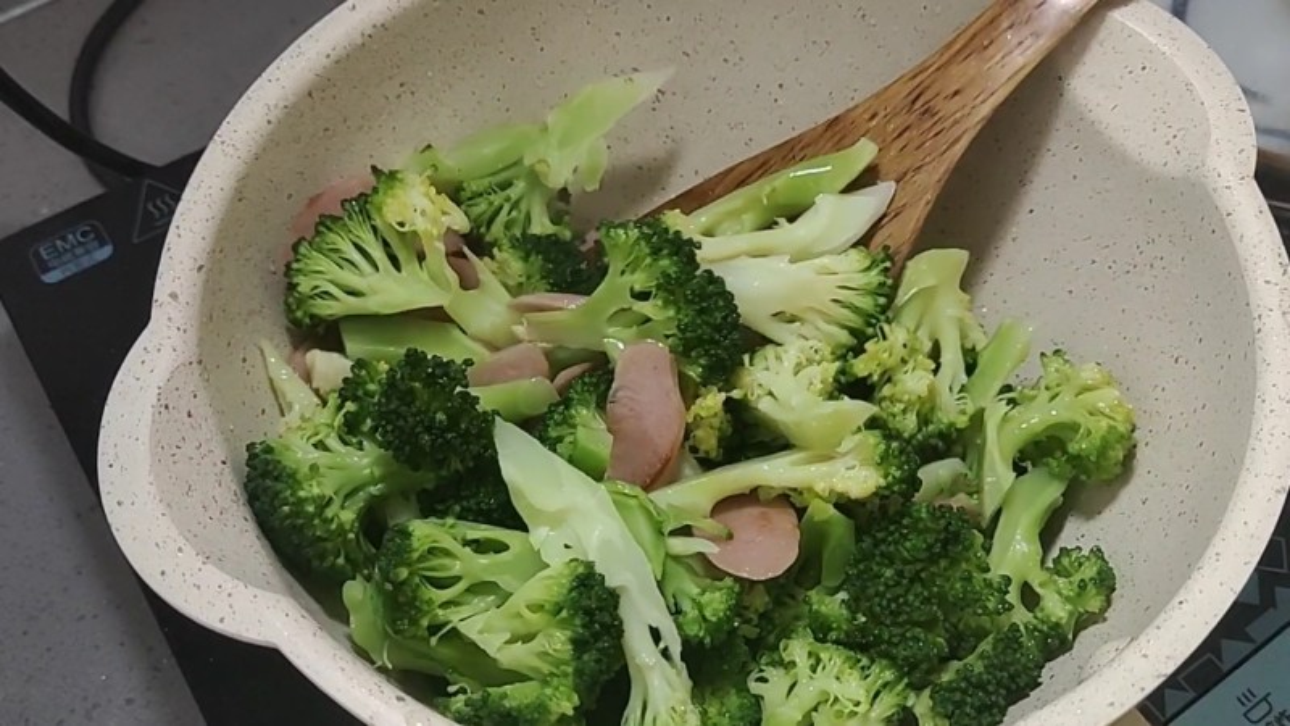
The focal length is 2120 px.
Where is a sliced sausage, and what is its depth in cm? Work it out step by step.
Position in the image: (644, 415)
Edges: (640, 486), (649, 342)
Apparent size = √((649 - 640)² + (486 - 342)²) = 144 px
True size ≈ 3.2 cm
Depth = focal length · true size / apparent size = 2120 · 3.2 / 144 = 47.1 cm
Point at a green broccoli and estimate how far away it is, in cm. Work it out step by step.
Position in the image: (798, 476)
Edges: (650, 496), (915, 460)
Apparent size = √((915 - 650)² + (496 - 460)²) = 267 px
True size ≈ 5.9 cm
Depth = focal length · true size / apparent size = 2120 · 5.9 / 267 = 46.8 cm
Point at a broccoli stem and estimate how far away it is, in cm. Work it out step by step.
Position in the image: (782, 192)
Edges: (692, 231), (876, 152)
Apparent size = √((876 - 692)² + (231 - 152)²) = 200 px
True size ≈ 4.8 cm
Depth = focal length · true size / apparent size = 2120 · 4.8 / 200 = 50.9 cm
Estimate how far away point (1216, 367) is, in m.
0.46
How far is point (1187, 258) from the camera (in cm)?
47.4
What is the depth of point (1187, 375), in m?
0.47
